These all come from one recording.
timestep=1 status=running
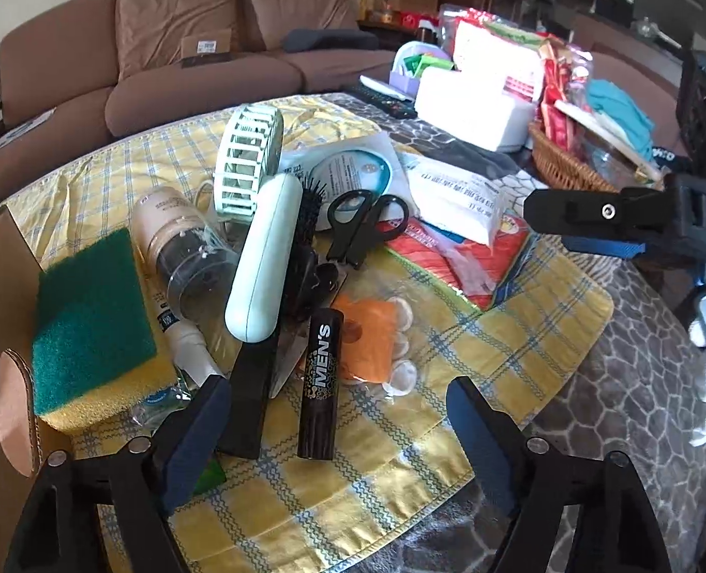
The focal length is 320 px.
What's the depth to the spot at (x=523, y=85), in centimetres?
38.7 cm.
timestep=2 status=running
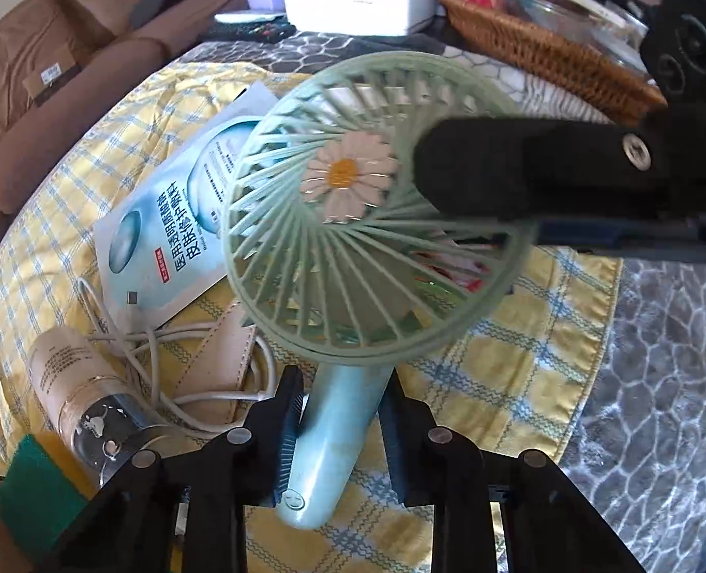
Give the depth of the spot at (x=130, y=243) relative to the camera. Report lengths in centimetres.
17.4 cm.
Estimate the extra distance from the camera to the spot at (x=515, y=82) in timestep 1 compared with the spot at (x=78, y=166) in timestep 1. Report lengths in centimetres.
9.1 cm.
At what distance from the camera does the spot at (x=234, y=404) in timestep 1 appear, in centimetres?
13.5 cm.
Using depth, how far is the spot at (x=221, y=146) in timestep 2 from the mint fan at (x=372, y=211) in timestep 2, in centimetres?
13.8 cm.
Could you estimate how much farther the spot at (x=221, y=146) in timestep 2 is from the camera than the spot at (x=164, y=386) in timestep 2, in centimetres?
3.4 cm.
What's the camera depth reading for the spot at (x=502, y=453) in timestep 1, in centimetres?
6.9 cm.
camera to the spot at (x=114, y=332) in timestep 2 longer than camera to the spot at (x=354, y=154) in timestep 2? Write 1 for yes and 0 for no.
1
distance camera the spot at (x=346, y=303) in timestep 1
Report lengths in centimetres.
18.1 cm.
